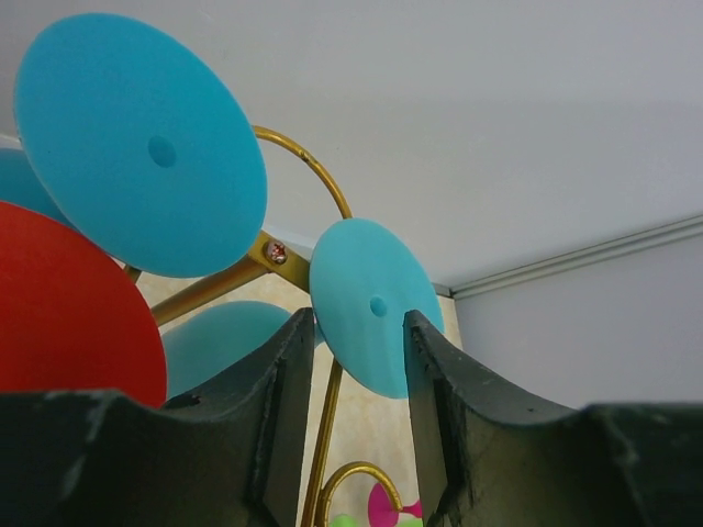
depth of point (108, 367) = 9.1 cm
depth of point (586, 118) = 46.6 cm
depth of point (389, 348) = 16.5 cm
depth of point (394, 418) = 71.6 cm
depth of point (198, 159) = 12.7 cm
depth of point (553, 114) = 45.2 cm
